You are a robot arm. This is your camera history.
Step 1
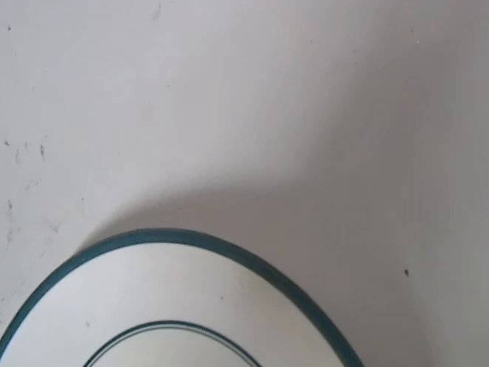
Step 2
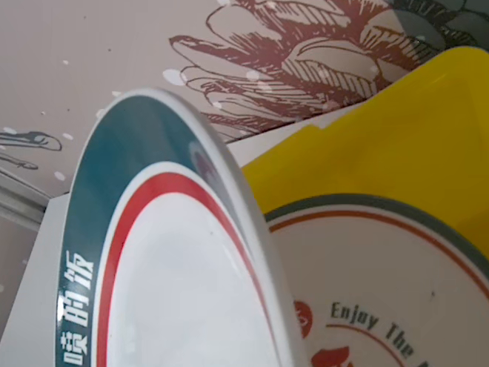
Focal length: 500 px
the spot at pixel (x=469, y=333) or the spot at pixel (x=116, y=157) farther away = The spot at pixel (x=116, y=157).
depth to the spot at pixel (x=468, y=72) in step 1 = 0.138 m.
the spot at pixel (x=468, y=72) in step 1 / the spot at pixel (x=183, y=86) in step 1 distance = 0.104 m.
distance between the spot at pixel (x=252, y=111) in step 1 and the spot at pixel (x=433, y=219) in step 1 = 0.073 m.
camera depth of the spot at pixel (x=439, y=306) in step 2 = 0.173 m.
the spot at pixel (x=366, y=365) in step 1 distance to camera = 0.135 m.
